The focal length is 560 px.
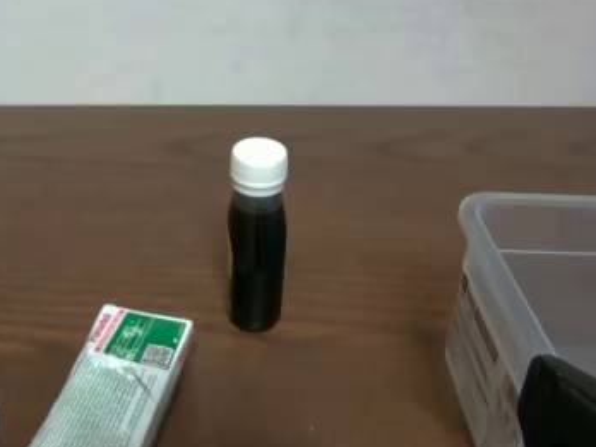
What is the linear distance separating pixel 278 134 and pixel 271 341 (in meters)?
0.27

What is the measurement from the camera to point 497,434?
0.25 metres

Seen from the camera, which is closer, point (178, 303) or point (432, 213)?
point (178, 303)

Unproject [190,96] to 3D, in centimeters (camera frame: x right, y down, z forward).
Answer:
(-11.8, -13.9, 59.6)

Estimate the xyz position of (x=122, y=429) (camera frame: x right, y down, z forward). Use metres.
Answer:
(-0.078, 0.091, 0.244)

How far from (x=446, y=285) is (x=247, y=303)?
14.3cm

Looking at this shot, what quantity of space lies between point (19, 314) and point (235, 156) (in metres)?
0.17

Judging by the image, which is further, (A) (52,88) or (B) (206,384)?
(A) (52,88)

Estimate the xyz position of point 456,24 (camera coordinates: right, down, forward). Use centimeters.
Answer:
(16.4, -20.7, 58.5)

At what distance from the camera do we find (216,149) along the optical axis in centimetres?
52.4

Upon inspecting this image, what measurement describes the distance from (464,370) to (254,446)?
11.3cm

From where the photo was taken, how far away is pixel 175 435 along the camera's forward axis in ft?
0.91

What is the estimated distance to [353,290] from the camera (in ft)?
1.24

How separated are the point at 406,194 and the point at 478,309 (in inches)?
8.70

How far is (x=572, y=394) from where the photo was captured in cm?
8.6

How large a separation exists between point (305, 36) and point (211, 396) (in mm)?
400

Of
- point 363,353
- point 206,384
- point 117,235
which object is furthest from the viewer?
point 117,235

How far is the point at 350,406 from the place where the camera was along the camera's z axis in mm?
303

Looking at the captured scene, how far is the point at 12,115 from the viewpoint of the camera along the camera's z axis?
21.80 inches

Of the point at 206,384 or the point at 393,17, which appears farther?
the point at 393,17

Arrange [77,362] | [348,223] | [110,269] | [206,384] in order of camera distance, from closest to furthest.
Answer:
[77,362]
[206,384]
[110,269]
[348,223]

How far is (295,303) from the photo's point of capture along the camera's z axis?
1.187 ft

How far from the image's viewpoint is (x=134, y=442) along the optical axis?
242mm
